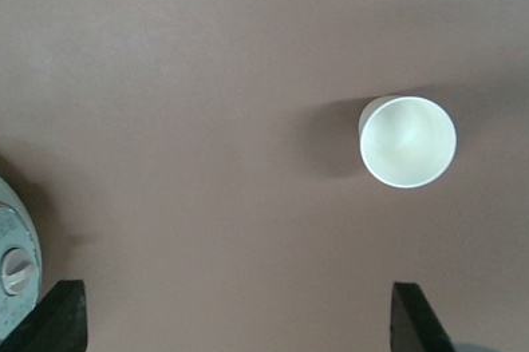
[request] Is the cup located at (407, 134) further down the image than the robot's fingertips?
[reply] no
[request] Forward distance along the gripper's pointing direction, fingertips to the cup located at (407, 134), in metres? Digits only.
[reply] 0.342
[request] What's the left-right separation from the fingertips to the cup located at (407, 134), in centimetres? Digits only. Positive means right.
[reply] +14.3
